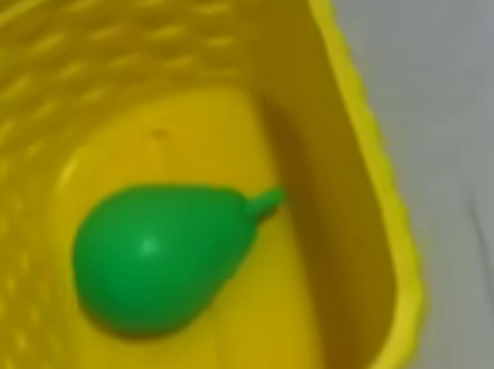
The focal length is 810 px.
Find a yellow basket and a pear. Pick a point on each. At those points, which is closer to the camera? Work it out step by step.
Yellow basket: at (149, 67), depth: about 40.0 cm
Pear: at (163, 242), depth: about 34.2 cm
Compare the depths: 34.2 < 40.0
Closer: pear
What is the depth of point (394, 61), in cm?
40.9
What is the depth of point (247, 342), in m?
0.377
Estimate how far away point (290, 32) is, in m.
0.322
